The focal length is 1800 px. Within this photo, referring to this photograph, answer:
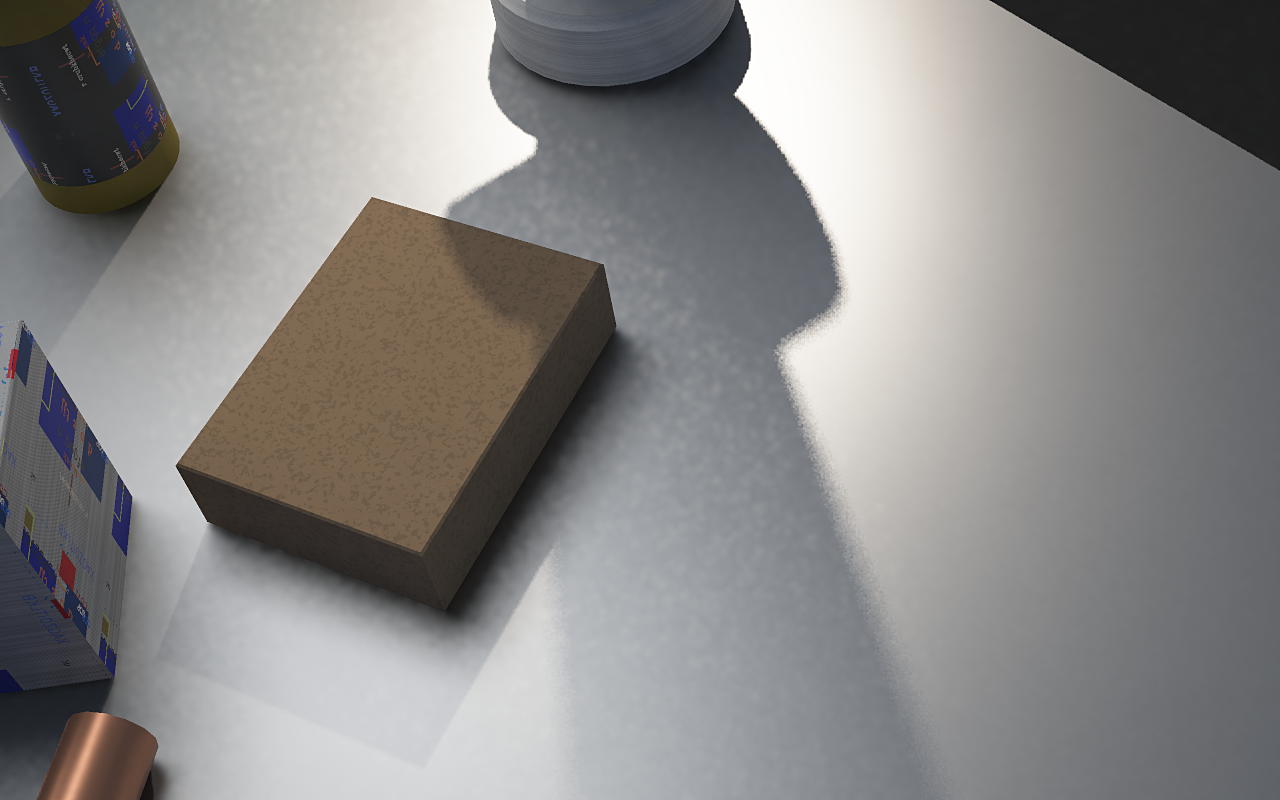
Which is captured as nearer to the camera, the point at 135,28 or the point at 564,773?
the point at 564,773

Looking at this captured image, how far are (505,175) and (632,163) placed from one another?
0.154ft

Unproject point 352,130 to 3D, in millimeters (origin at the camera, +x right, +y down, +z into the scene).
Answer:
(-109, -102, 684)

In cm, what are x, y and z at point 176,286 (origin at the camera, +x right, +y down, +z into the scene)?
(-16.6, -4.1, 64.7)

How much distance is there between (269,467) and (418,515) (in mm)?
53

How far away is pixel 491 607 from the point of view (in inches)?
21.66

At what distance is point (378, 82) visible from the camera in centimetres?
69.9

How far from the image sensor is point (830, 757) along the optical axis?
50.7 centimetres

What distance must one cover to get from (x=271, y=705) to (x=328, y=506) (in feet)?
0.203

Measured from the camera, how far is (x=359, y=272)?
59.4cm

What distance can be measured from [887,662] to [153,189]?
33.6 cm

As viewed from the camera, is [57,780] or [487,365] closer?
[57,780]

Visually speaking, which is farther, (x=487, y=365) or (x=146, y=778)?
(x=487, y=365)

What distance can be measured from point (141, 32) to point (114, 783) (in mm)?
349

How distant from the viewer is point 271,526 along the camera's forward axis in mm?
559

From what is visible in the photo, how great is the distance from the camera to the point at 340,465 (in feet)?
1.796

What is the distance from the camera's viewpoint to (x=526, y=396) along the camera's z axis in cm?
55.9

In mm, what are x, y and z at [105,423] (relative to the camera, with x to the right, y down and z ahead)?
(-182, 8, 612)

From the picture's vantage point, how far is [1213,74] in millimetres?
1884

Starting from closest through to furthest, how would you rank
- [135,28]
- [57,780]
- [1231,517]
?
[57,780], [1231,517], [135,28]

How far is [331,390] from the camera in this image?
56.6 cm

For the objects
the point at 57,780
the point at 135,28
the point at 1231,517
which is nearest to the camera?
the point at 57,780

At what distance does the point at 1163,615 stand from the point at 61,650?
0.324 meters
